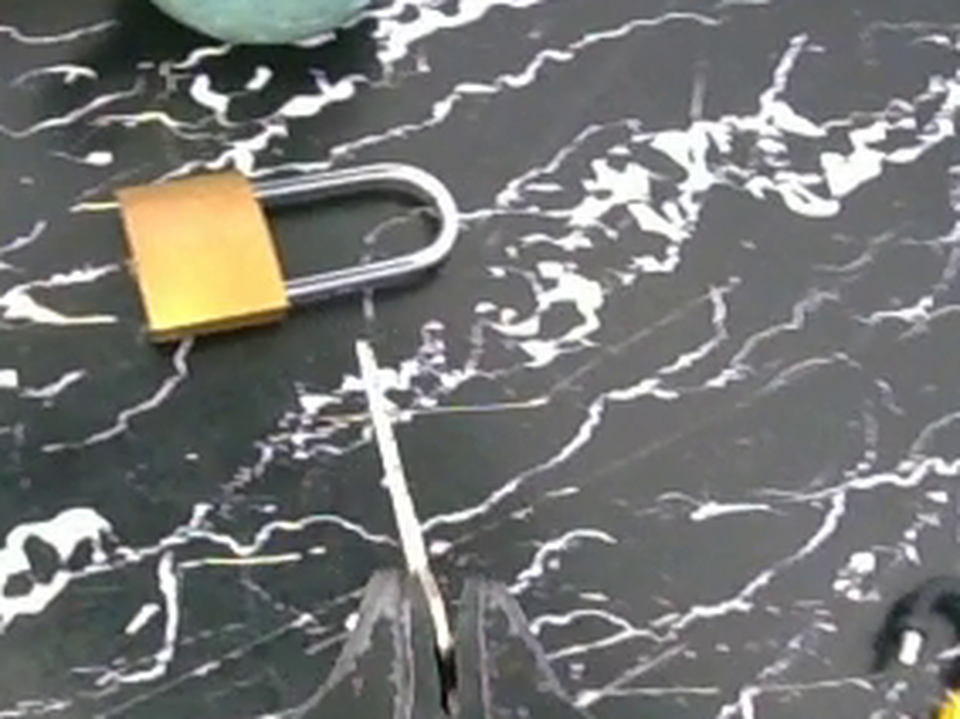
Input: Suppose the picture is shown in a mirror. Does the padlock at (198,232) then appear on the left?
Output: no
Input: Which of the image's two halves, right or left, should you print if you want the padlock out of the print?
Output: right
